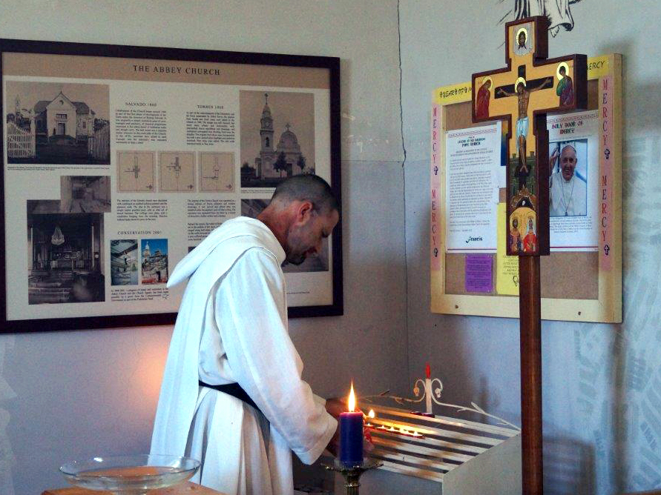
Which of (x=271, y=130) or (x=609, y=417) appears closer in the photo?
(x=609, y=417)

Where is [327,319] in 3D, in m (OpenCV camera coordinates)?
(-0.01, 0.31, 3.67)

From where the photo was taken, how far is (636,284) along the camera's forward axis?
107 inches

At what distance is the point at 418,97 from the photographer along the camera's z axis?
3.68 meters

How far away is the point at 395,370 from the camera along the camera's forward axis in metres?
3.82

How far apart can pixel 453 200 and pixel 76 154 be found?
1471 millimetres

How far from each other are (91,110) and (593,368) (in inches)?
80.8

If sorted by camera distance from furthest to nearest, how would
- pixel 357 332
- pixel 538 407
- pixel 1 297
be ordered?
pixel 357 332
pixel 1 297
pixel 538 407

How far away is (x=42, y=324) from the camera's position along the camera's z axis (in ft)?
10.5

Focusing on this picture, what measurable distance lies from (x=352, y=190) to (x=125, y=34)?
112 cm

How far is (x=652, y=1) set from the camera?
2.66 metres

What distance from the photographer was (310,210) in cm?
297

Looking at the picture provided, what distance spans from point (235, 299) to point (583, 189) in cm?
120

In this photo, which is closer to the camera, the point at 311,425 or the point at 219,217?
the point at 311,425

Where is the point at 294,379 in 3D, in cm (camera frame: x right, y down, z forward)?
(-11, 41, 267)

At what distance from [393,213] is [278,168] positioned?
0.58 metres

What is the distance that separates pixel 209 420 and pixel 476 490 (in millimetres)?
878

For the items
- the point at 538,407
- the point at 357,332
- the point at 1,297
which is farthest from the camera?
the point at 357,332

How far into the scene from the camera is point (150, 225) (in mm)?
3346

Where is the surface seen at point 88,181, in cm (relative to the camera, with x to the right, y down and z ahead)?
(-91, -25, 326)

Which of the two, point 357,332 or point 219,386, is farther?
point 357,332

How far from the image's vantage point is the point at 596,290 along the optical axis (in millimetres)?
2825

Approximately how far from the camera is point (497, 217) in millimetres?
3250
